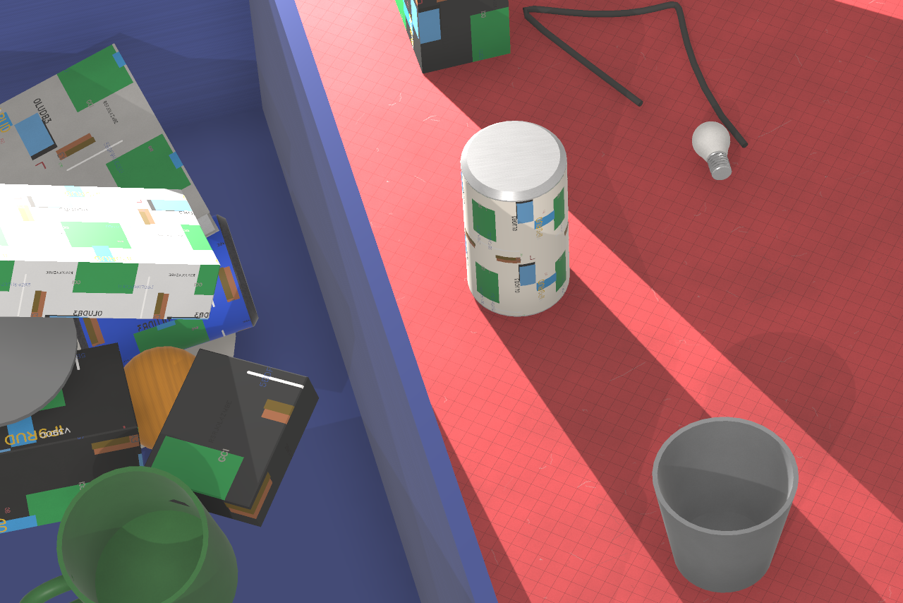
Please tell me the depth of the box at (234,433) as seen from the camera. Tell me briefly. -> I'd estimate 1.98 m.
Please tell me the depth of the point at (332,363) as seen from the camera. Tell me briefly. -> I'd estimate 2.20 m.
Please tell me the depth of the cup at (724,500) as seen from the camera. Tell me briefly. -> I'd estimate 2.11 m.
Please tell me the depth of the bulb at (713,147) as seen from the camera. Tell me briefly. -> I'd estimate 2.28 m.
